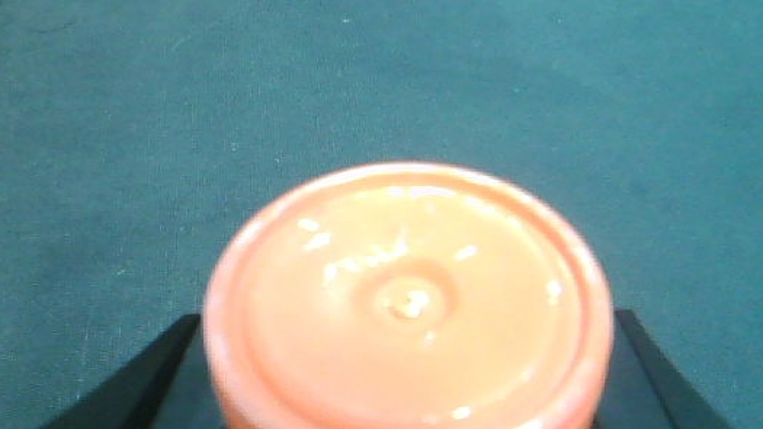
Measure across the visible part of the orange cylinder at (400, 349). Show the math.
Physical size ≈ 4.4 cm
Endpoints: (207, 349), (609, 349)
Apparent size = 609 − 207 = 402 px
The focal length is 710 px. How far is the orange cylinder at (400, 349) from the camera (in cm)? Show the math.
Distance from the camera = focal length × physical size ÷ apparent size = 710 × 4.4 ÷ 402 = 7.8 cm
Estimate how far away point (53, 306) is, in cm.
44.9
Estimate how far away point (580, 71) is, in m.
0.63
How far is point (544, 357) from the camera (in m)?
0.08
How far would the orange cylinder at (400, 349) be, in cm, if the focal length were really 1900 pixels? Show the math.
Distance from the camera = focal length × physical size ÷ apparent size = 1900 × 4.4 ÷ 402 = 20.8 cm
